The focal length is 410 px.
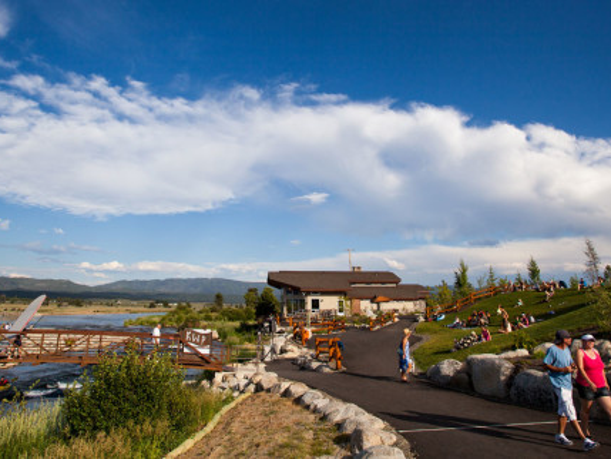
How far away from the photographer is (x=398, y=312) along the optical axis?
181ft

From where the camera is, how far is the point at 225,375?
20.8m

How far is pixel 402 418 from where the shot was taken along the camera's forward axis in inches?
433

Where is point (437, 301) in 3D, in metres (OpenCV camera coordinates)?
(14.87, 8.24, 46.86)

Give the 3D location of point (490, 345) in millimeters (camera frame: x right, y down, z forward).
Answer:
(8372, 5318, 18922)

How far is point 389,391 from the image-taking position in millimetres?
14637

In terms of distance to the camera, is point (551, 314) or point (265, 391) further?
point (551, 314)

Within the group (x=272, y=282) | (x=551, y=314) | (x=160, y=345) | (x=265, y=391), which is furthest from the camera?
(x=272, y=282)

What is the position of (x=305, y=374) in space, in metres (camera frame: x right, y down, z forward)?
(-0.02, 7.19, 20.32)

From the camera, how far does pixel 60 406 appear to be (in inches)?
570

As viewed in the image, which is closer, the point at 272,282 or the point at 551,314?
the point at 551,314

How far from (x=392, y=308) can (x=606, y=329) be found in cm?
4108

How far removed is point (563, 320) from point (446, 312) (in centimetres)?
2149

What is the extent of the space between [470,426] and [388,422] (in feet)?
6.44

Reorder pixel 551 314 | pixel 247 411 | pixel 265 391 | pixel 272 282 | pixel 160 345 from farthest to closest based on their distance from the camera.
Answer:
pixel 272 282 → pixel 551 314 → pixel 160 345 → pixel 265 391 → pixel 247 411

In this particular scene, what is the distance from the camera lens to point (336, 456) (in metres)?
8.62

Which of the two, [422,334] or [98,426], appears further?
[422,334]

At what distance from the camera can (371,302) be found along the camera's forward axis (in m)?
55.2

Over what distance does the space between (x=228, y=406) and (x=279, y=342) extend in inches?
684

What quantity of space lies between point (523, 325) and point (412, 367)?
39.3 feet

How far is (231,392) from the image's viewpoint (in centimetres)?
1780

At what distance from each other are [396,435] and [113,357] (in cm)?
885

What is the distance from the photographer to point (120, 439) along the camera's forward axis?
10.2 m
